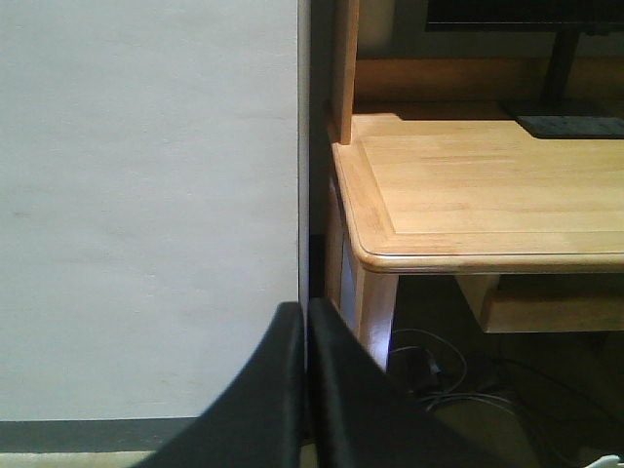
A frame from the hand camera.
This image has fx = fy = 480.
[INFO] closest to lens, the spot at pixel column 512, row 80 or the spot at pixel column 547, row 376: the spot at pixel column 512, row 80
[INFO] Euclidean distance the spot at pixel column 547, row 376 to the spot at pixel column 27, row 329: 1.23 meters
[INFO] spatial distance the spot at pixel column 132, row 175 to the spot at pixel column 542, row 60: 0.75 meters
